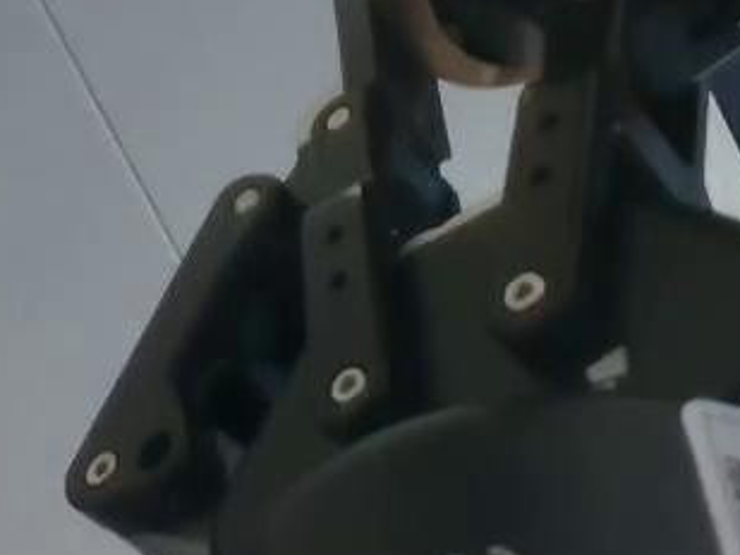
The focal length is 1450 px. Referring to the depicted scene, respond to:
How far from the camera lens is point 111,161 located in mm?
1159

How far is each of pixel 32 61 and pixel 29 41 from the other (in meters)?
0.015

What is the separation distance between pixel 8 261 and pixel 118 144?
130mm

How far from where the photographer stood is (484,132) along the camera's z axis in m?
1.301

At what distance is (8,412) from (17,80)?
27.1 cm

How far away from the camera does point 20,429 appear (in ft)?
3.868

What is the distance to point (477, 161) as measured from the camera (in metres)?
1.304

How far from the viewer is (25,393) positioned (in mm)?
1175

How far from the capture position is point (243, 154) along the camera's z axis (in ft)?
3.897

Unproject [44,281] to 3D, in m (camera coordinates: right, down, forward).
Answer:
(-0.263, 0.004, 1.163)

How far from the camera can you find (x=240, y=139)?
1185mm

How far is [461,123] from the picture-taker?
1.293m

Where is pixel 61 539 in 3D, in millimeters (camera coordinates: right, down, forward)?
(-256, 217, 1206)

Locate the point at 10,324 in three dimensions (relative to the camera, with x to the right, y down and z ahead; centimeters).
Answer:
(-29.0, 3.8, 116.2)

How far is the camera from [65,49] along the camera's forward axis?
112.9 centimetres
